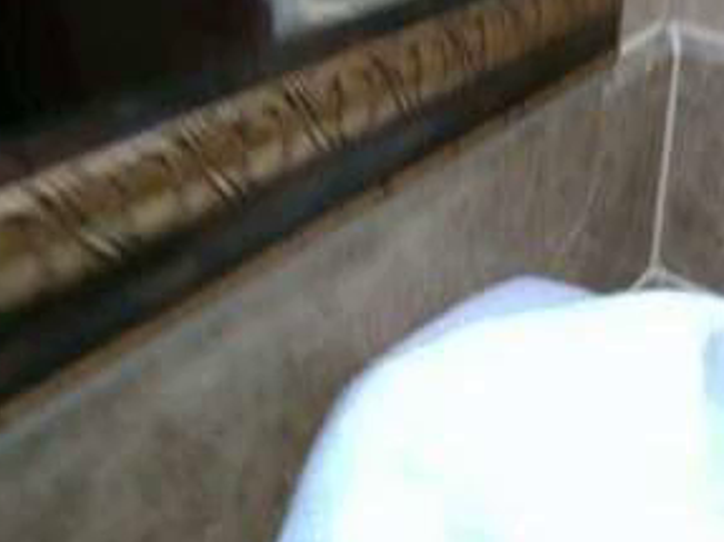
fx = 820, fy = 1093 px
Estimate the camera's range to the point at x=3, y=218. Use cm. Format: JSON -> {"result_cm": 19.1}
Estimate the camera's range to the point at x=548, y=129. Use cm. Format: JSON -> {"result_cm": 36.9}
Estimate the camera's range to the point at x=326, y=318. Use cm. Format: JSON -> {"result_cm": 28.5}
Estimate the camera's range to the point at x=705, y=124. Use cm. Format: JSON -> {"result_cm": 46.4}
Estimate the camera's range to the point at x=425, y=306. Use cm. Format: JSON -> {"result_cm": 32.7}
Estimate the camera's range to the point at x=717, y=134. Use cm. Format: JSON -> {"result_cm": 46.0}
